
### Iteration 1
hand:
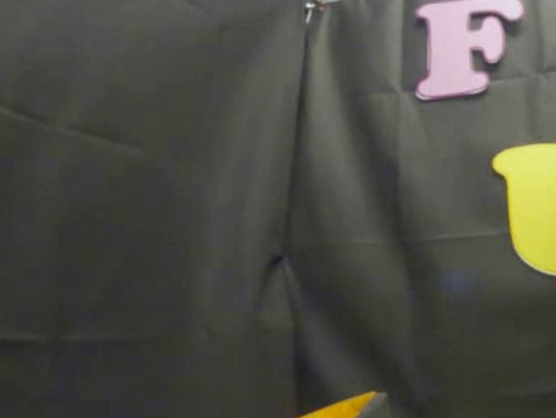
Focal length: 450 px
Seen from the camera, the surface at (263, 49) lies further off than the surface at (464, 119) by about 8.7 inches.

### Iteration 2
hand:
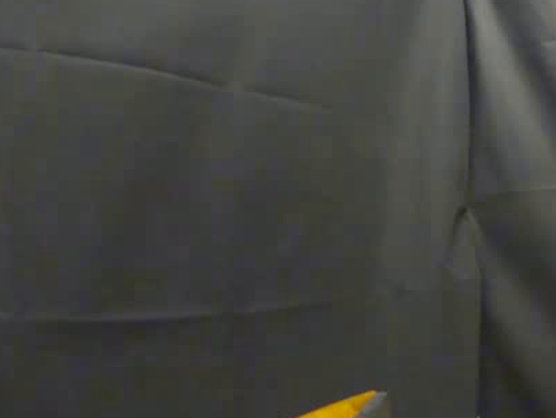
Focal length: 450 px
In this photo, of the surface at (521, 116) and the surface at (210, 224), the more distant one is the surface at (521, 116).
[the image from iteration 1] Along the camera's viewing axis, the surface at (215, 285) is 36.4 inches out.

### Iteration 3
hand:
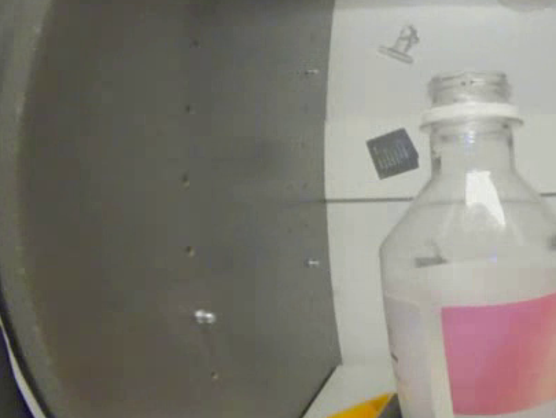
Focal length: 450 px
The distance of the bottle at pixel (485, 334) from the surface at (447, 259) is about 0.9 inches.

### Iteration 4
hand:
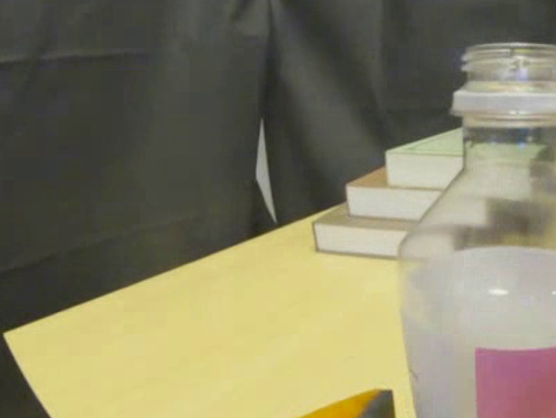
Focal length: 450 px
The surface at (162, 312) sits 17.8 inches from the camera.

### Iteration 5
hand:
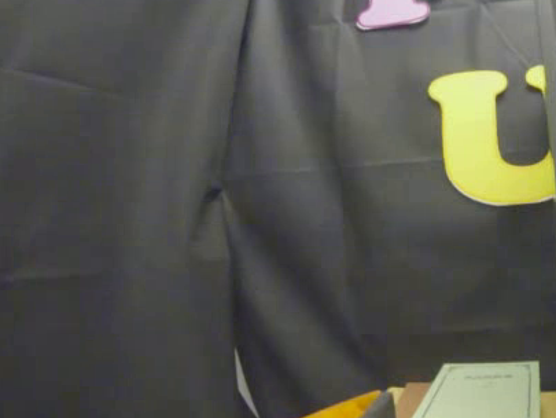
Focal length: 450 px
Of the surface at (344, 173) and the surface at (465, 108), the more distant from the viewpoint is the surface at (344, 173).
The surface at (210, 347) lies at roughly 38.9 inches from the camera.

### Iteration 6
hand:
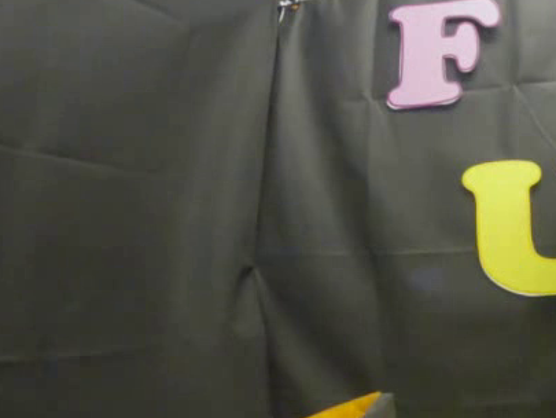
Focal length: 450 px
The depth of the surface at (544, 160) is 30.7 inches.
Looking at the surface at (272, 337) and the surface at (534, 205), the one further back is the surface at (272, 337).
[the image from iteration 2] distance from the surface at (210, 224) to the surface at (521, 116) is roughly 29.2 inches
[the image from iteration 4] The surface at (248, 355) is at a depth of 14.1 inches.
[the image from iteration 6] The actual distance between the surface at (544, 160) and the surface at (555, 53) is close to 12.1 inches.
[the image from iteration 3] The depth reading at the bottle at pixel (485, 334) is 3.8 inches.
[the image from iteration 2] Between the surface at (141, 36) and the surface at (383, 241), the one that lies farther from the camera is the surface at (383, 241).
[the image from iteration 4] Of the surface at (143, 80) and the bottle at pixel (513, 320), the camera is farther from the surface at (143, 80).
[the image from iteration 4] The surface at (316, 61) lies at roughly 38.9 inches from the camera.
